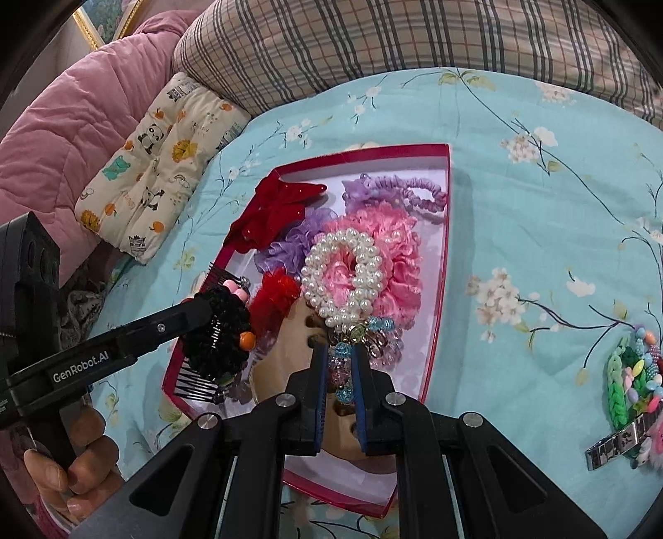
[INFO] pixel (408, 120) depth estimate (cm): 25.3
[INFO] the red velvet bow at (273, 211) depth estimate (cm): 22.4
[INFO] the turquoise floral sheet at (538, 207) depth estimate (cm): 16.2
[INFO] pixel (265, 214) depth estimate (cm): 22.2
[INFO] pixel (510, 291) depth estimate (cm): 14.5
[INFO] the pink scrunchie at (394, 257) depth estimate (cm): 15.3
